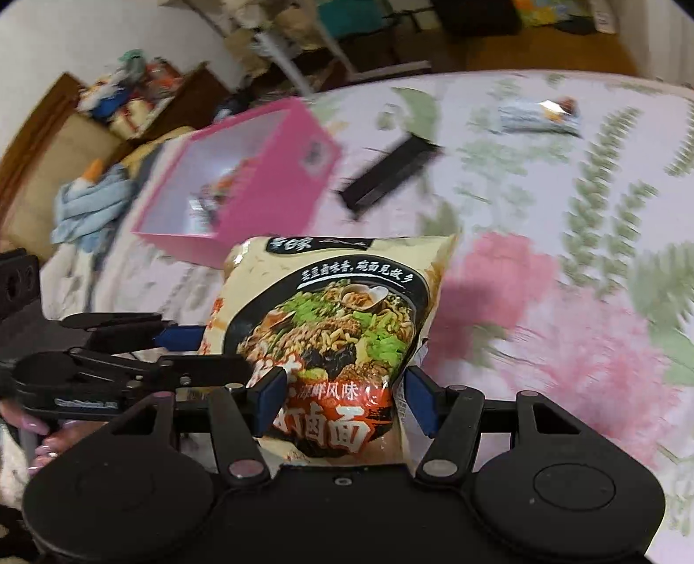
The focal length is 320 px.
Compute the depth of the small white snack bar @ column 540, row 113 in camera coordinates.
About 26.0cm from the camera.
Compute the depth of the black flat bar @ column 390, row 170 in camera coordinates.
About 34.3cm from the camera.
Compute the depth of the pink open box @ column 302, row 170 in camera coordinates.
About 37.5cm from the camera.
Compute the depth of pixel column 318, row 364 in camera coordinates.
About 13.7cm from the camera.
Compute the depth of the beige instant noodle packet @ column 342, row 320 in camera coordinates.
About 14.6cm from the camera.
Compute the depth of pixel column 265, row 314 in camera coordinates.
About 17.5cm from the camera.
